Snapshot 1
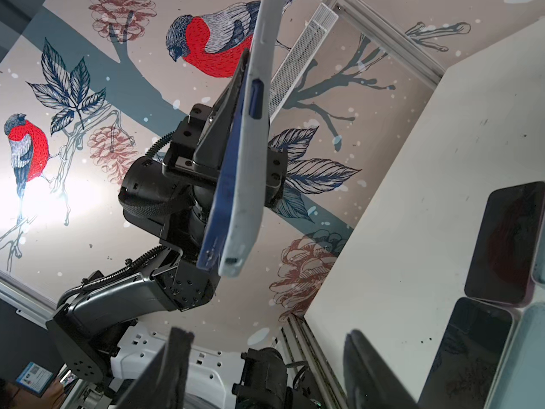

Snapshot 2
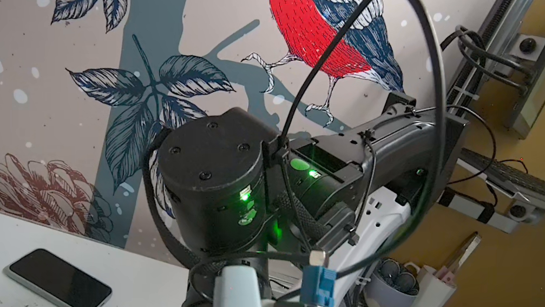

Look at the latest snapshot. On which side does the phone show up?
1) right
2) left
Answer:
2) left
